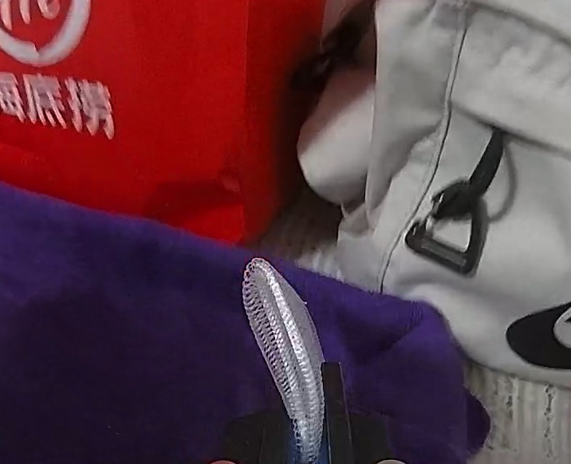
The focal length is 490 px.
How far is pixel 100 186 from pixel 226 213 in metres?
0.073

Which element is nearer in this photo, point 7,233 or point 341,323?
point 341,323

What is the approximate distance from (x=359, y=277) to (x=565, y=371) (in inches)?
4.58

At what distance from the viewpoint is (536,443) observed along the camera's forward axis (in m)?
0.206

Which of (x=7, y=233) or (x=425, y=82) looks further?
(x=7, y=233)

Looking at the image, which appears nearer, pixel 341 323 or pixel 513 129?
pixel 513 129

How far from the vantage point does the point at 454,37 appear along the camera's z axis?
176mm

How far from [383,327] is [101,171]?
16.3cm

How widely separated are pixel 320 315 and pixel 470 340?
73mm

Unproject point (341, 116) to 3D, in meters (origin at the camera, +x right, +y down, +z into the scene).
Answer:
(0.027, -0.056, 0.234)

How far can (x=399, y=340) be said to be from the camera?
0.211 m

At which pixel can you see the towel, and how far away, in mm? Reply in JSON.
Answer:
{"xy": [137, 347], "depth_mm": 229}

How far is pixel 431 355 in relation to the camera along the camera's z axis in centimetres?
19.8

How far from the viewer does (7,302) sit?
238 mm

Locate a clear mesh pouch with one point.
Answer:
[289, 339]

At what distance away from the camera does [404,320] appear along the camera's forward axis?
0.212 m

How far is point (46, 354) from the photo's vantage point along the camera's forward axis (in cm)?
21.9

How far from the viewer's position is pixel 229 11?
0.578ft

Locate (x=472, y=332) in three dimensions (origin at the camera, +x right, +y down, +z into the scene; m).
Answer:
(0.087, 0.047, 0.215)
